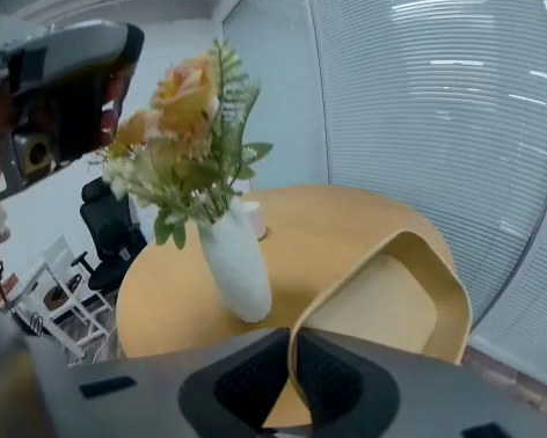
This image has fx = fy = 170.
The distance between the lens and the container at pixel <408, 296> is 0.127 metres.
Between the spot at pixel <189, 338> and the spot at pixel <315, 168>, the greater distance from the camera belongs to the spot at pixel <315, 168>.
The spot at pixel <437, 308> appears at a camera distance of 0.119 metres.
Seen from the camera, of the spot at pixel <150, 342> and the spot at pixel <351, 92> the further one is the spot at pixel <351, 92>.
The z-distance from the camera to the spot at pixel <388, 307> is 0.123 metres.
The depth of the spot at pixel <163, 325> is 0.245 metres.
